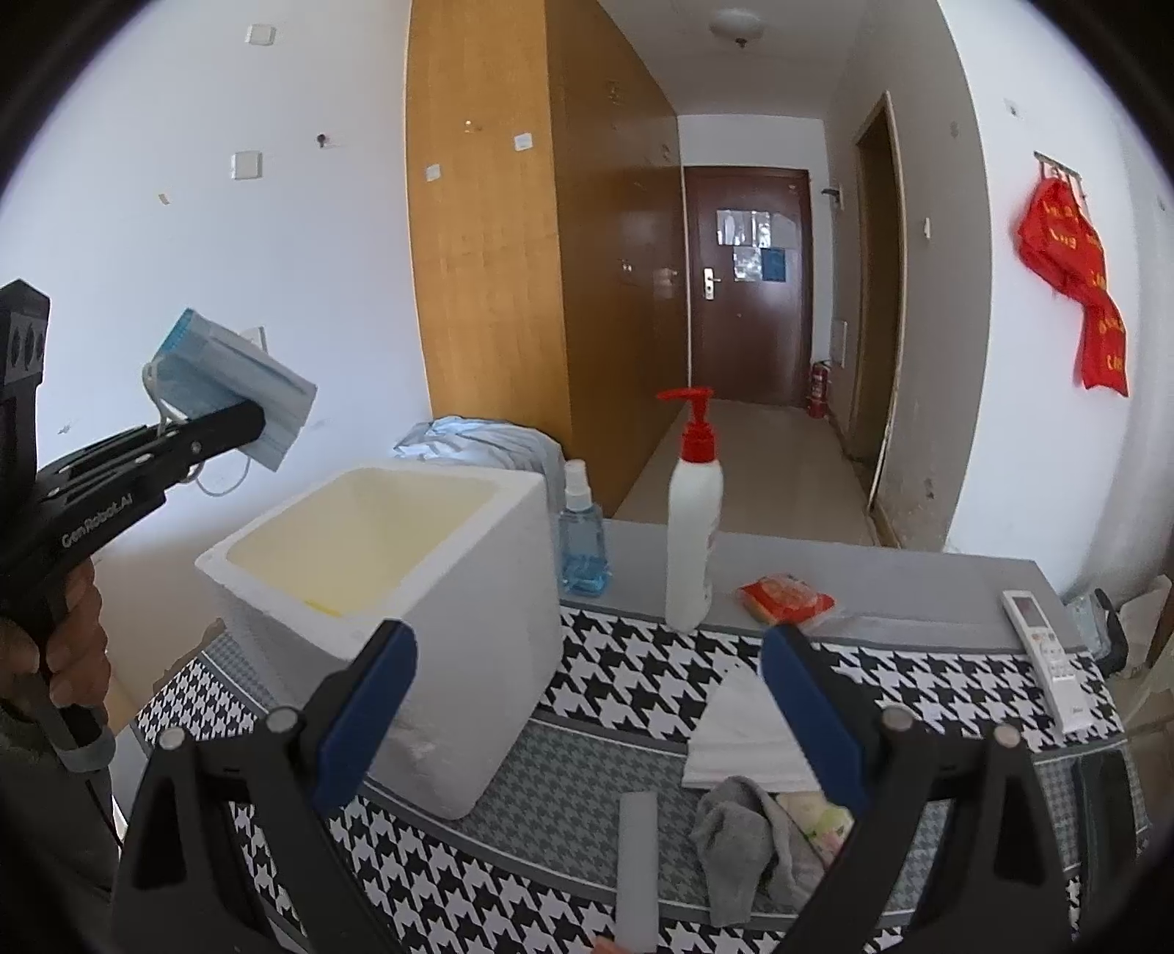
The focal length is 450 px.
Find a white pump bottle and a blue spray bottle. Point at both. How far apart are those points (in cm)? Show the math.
White pump bottle: at (692, 529), depth ≈ 32.5 cm
Blue spray bottle: at (582, 540), depth ≈ 40.4 cm
Offset across the image ≈ 8.3 cm
Depth offset = 40.4 - 32.5 = 7.9 cm
Total distance = √(offset across the image² + depth offset²) = √(8.3² + 7.9²) = 11.5 cm
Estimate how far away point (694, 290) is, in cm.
333.2
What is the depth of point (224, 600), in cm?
19.2
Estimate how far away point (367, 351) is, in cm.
129.1
